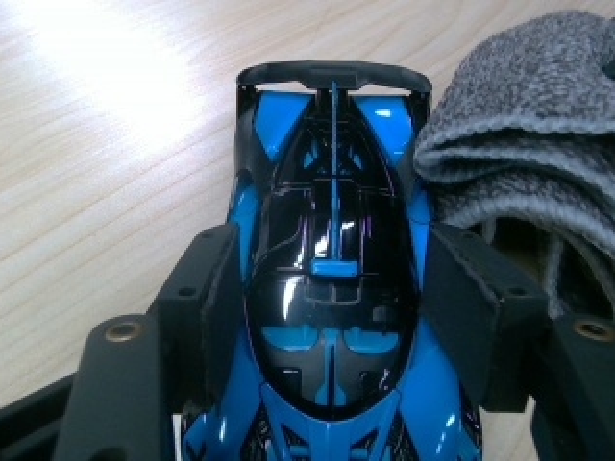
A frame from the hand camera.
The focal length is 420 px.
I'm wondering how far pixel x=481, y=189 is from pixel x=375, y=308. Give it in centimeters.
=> 5.1 centimeters
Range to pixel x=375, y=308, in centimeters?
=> 10.1 centimeters
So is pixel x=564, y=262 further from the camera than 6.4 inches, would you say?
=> nope
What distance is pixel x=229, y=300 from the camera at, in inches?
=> 3.3 inches
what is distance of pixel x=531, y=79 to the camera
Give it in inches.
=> 4.8 inches
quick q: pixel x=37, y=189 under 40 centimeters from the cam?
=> yep
